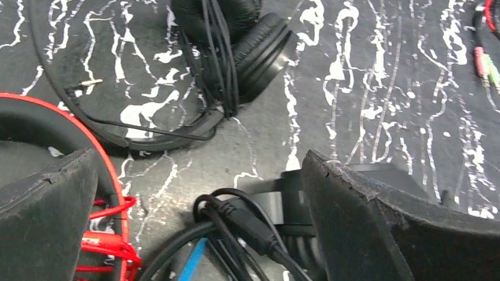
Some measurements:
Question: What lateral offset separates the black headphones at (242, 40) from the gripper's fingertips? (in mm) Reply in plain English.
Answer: Laterally, the black headphones at (242, 40) lies away from the gripper tips by 27 mm to the right.

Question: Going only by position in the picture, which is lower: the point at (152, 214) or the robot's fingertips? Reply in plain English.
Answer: The point at (152, 214) is lower in the picture.

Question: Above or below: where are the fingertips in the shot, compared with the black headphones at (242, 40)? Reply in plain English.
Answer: In the shot, the fingertips are below the black headphones at (242, 40).

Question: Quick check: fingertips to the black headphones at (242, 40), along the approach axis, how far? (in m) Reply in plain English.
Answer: The approach-axis offset between the TCP and the black headphones at (242, 40) is 0.103 m.

